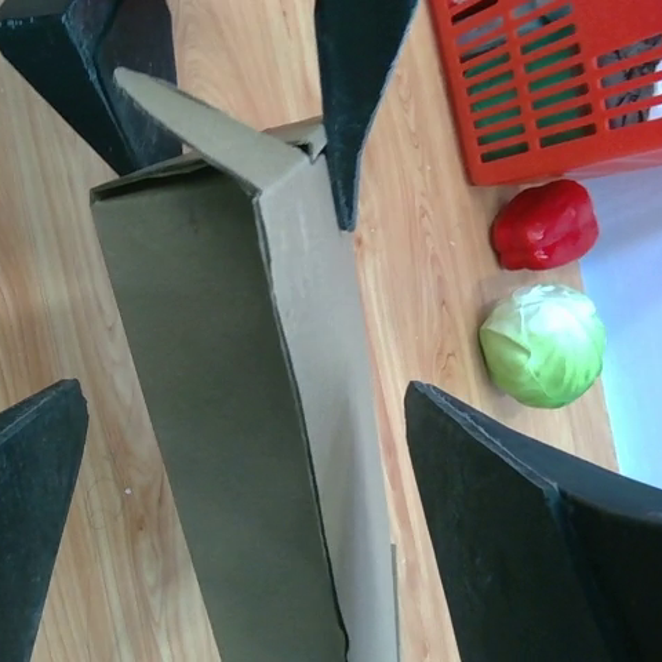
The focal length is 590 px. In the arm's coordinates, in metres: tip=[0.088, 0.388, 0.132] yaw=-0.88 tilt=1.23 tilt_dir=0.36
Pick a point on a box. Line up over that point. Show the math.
Box: pixel (224, 242)
Where the gripper would land: (36, 420)
Gap right in the picture ≈ -0.031 m, ignoring height (the point only appears right of the landing spot because of the viewpoint)
Gap up in the picture ≈ 0.024 m
Picture right, in the arm's axes = (cos(yaw), sin(yaw)) = (cos(-0.88), sin(-0.88)) = (0.637, -0.771)
Picture up, in the arm's axes = (-sin(yaw), cos(yaw)) = (0.771, 0.637)
Move = gap right × picture right + gap up × picture up = -0.031 × (0.637, -0.771) + 0.024 × (0.771, 0.637) = (-0.001, 0.039) m
Goal = tip + move = (0.088, 0.388) + (-0.001, 0.039) = (0.087, 0.427) m
Distance to move = √((-0.001)² + 0.039²) = 0.039 m
Lined up to begin with (within 0.02 m)? 0.039 ≥ 0.02, so no
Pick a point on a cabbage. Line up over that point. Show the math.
Cabbage: pixel (541, 334)
Where the gripper would land: (36, 420)
Gap right in the picture ≈ 0.359 m
Gap up in the picture ≈ 0.077 m
Picture right, in the arm's axes = (cos(yaw), sin(yaw)) = (cos(-0.88), sin(-0.88)) = (0.637, -0.771)
Picture up, in the arm's axes = (-sin(yaw), cos(yaw)) = (0.771, 0.637)
Move = gap right × picture right + gap up × picture up = 0.359 × (0.637, -0.771) + 0.077 × (0.771, 0.637) = (0.288, -0.228) m
Goal = tip + move = (0.088, 0.388) + (0.288, -0.228) = (0.376, 0.160) m
Distance to move = √(0.288² + (-0.228)²) = 0.367 m
Lined up to begin with (within 0.02 m)? 0.367 ≥ 0.02, so no
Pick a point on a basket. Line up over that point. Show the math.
Basket: pixel (602, 86)
Where the gripper would land: (36, 420)
Gap right in the picture ≈ 0.345 m
Gap up in the picture ≈ 0.247 m
Picture right, in the arm's axes = (cos(yaw), sin(yaw)) = (cos(-0.88), sin(-0.88)) = (0.637, -0.771)
Picture up, in the arm's axes = (-sin(yaw), cos(yaw)) = (0.771, 0.637)
Move = gap right × picture right + gap up × picture up = 0.345 × (0.637, -0.771) + 0.247 × (0.771, 0.637) = (0.410, -0.109) m
Goal = tip + move = (0.088, 0.388) + (0.410, -0.109) = (0.498, 0.279) m
Distance to move = √(0.410² + (-0.109)²) = 0.424 m
Lined up to begin with (within 0.02 m)? 0.424 ≥ 0.02, so no
